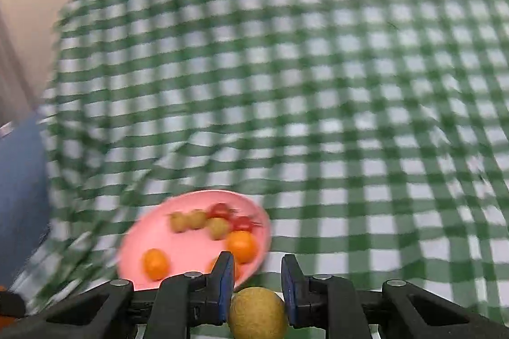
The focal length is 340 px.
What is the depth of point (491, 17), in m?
0.503
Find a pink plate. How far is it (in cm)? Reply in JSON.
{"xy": [190, 251], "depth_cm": 42.7}
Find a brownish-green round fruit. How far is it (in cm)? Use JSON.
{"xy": [258, 320], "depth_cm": 10.4}
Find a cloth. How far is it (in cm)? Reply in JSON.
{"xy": [403, 74], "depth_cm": 57.0}
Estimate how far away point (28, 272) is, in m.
0.398
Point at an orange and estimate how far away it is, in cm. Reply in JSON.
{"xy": [155, 263], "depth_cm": 38.7}
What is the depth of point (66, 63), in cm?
61.8
